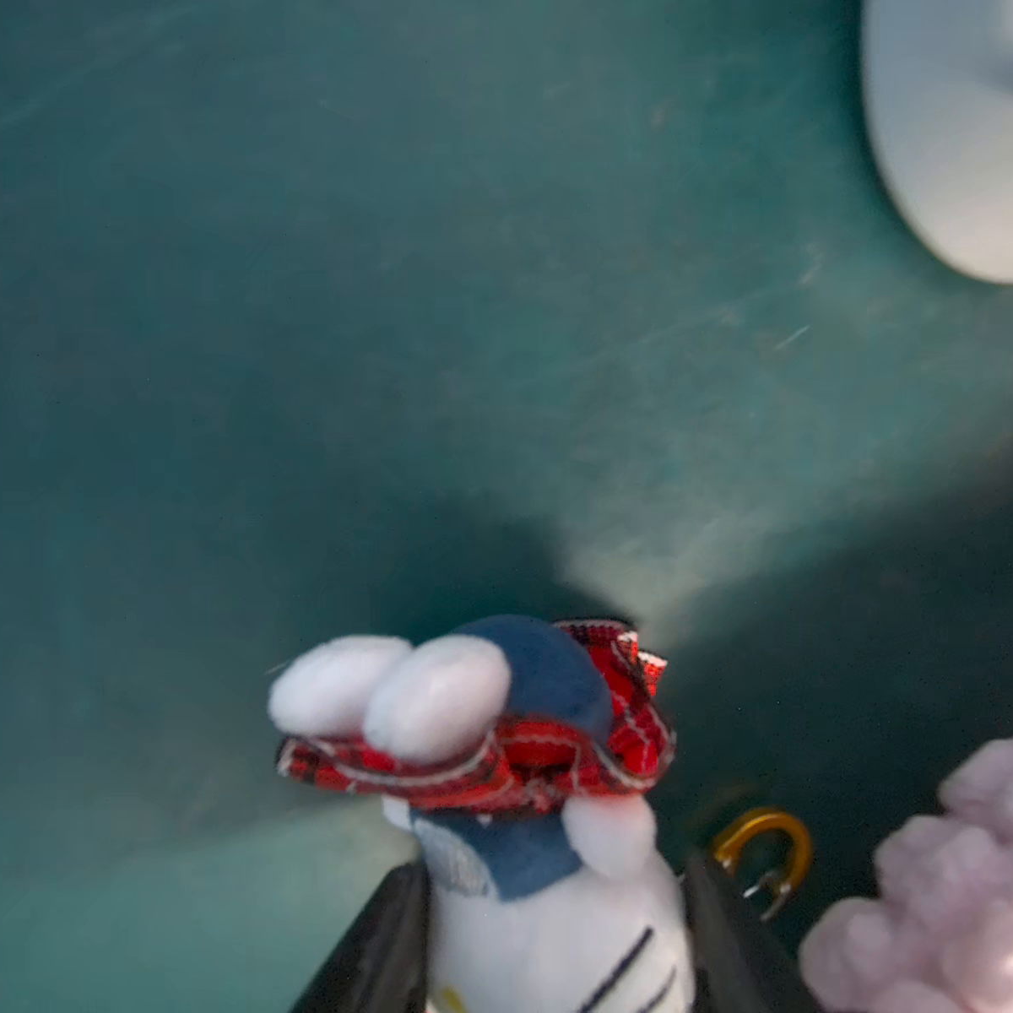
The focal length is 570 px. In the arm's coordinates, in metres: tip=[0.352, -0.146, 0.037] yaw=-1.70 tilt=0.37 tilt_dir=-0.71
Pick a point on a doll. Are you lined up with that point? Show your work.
Doll: at (547, 946)
Spot straight below the gripper: (561, 863)
Offset right in the image ≈ -0.005 m
Offset up in the image ≈ 0.002 m
Image right, in the arm's axes = (cos(yaw), sin(yaw)) = (cos(-1.70), sin(-1.70)) = (-0.129, -0.992)
Image up, in the arm's axes = (-sin(yaw), cos(yaw)) = (0.992, -0.129)
Move = offset right × image right + offset up × image up = -0.005 × (-0.129, -0.992) + 0.002 × (0.992, -0.129) = (0.003, 0.005) m
Goal = tip + move = (0.352, -0.146) + (0.003, 0.005) = (0.355, -0.141) m
Length of the move = √(0.003² + 0.005²) = 0.006 m
Lined up (within 0.02 m)? 0.006 < 0.02, so yes
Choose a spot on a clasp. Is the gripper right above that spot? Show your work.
Clasp: at (767, 841)
Spot straight below the gripper: (561, 863)
Offset right in the image ≈ 0.054 m
Offset up in the image ≈ -0.020 m (as if seen from straight overhead; perspective puts the point's pixel above the landing spot)
Image right, in the arm's axes = (cos(yaw), sin(yaw)) = (cos(-1.70), sin(-1.70)) = (-0.129, -0.992)
Image up, in the arm's axes = (-sin(yaw), cos(yaw)) = (0.992, -0.129)
Move = offset right × image right + offset up × image up = 0.054 × (-0.129, -0.992) + (-0.020) × (0.992, -0.129) = (-0.027, -0.051) m
Goal = tip + move = (0.352, -0.146) + (-0.027, -0.051) = (0.325, -0.197) m
Length of the move = √((-0.027)² + (-0.051)²) = 0.058 m
Lined up (within 0.02 m)? 0.058 ≥ 0.02, so no
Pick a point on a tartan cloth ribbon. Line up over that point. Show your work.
Tartan cloth ribbon: at (524, 773)
Spot straight below the gripper: (561, 863)
Offset right in the image ≈ -0.007 m
Offset up in the image ≈ 0.021 m
Image right, in the arm's axes = (cos(yaw), sin(yaw)) = (cos(-1.70), sin(-1.70)) = (-0.129, -0.992)
Image up, in the arm's axes = (-sin(yaw), cos(yaw)) = (0.992, -0.129)
Move = offset right × image right + offset up × image up = -0.007 × (-0.129, -0.992) + 0.021 × (0.992, -0.129) = (0.022, 0.004) m
Goal = tip + move = (0.352, -0.146) + (0.022, 0.004) = (0.374, -0.142) m
Length of the move = √(0.022² + 0.004²) = 0.022 m
Lined up before the move (within 0.02 m)? 0.022 ≥ 0.02, so no
